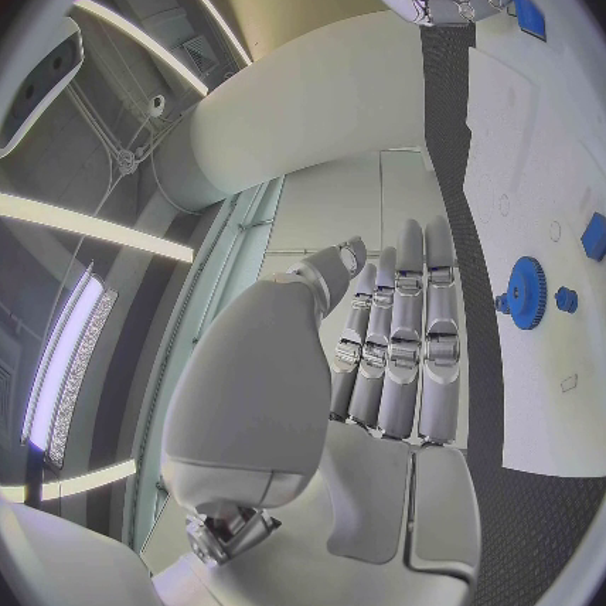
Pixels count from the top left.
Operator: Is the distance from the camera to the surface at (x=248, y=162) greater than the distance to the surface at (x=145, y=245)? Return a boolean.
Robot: True
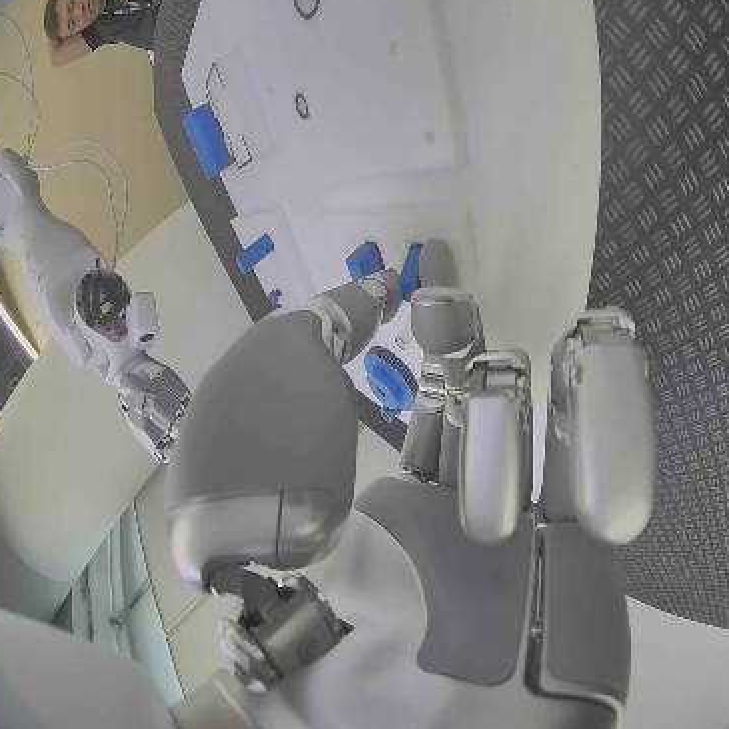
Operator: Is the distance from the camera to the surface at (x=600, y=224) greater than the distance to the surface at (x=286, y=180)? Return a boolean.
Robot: False
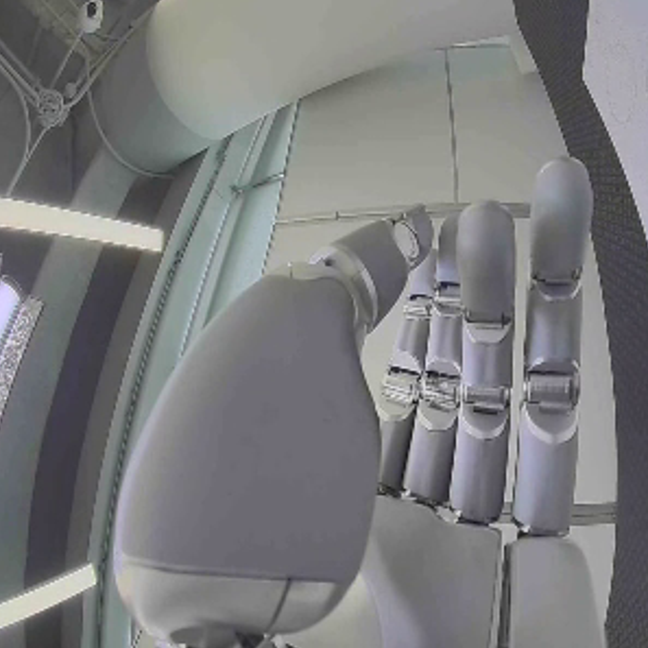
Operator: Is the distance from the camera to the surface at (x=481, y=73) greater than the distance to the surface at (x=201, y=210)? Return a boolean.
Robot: False
